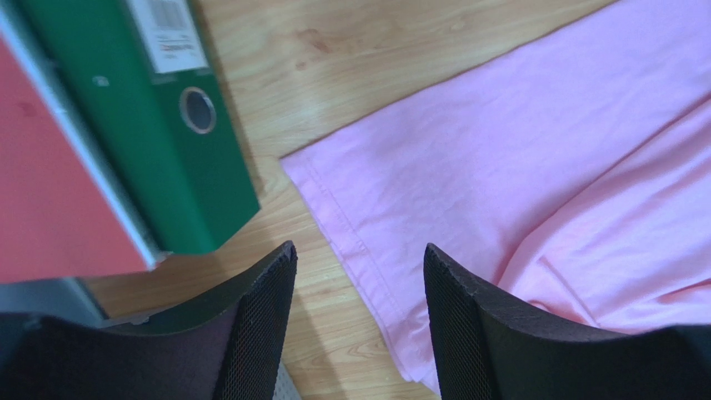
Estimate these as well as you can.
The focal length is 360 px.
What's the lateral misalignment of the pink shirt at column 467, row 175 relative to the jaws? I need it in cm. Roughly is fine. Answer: 9 cm to the right
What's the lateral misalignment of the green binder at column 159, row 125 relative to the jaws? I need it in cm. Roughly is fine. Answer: 12 cm to the left
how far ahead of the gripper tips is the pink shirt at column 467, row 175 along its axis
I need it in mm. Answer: 130 mm
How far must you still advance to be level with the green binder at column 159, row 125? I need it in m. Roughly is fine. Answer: 0.09 m
